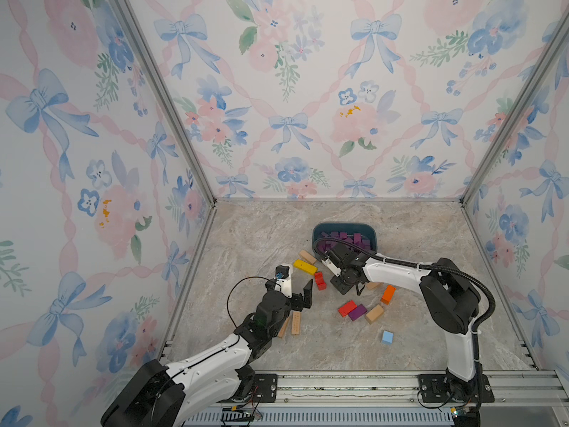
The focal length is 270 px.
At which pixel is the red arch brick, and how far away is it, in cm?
(322, 285), 94.9 cm
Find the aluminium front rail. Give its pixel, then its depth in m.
(294, 387), 0.773 m
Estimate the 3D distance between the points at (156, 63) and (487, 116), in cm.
112.0
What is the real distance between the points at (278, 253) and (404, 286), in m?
0.57
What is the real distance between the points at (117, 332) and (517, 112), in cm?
139.8
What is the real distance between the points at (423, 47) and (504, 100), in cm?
35.9
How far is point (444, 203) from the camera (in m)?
1.23
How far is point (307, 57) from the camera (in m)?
0.82
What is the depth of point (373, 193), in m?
1.25
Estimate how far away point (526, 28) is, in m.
0.75
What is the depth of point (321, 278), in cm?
97.2
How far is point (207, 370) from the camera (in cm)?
49.9
